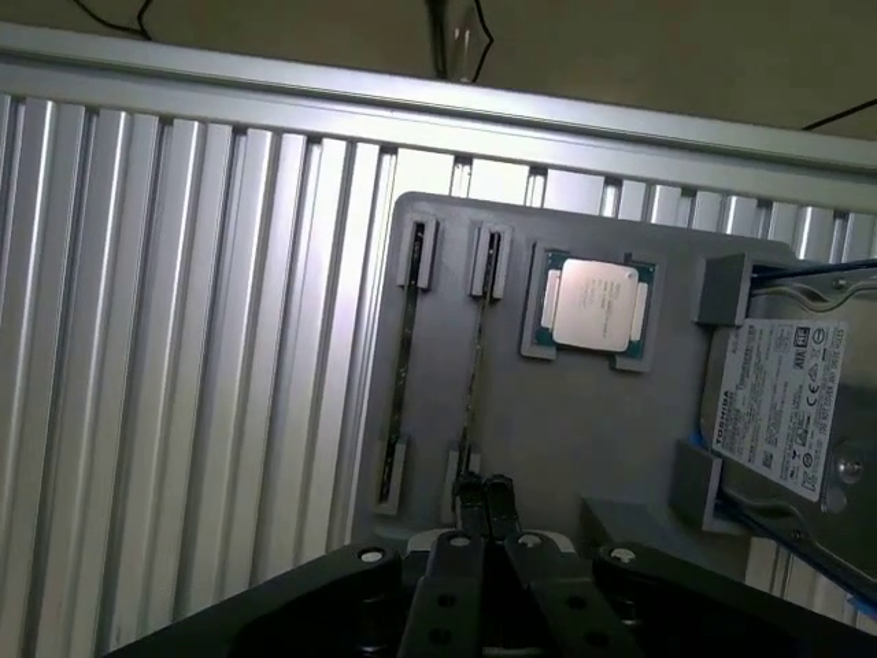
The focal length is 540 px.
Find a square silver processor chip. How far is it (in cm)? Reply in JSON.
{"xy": [589, 309], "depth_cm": 26.0}
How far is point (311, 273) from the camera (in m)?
0.288
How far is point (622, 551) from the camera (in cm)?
10.1
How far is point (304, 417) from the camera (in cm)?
28.9
